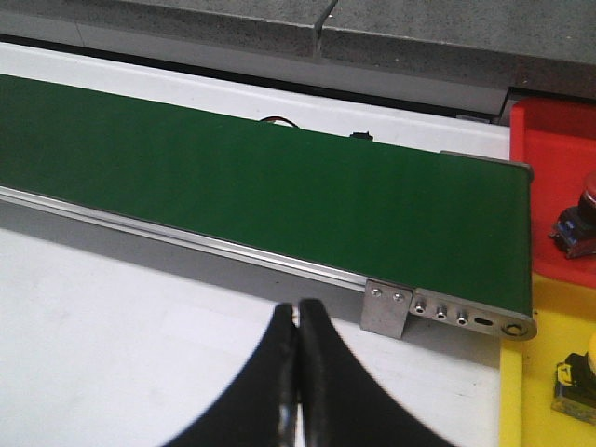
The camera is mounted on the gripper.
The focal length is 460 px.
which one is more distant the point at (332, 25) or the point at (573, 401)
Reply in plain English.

Looks like the point at (332, 25).

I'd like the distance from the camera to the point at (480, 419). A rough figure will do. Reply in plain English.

Its depth is about 33 cm.

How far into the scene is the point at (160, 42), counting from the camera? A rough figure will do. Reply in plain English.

Around 62 cm.

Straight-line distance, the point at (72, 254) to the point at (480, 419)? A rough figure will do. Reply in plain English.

Somewhere around 38 cm.

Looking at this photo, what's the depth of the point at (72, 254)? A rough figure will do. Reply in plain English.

The camera is 44 cm from the point at (72, 254).

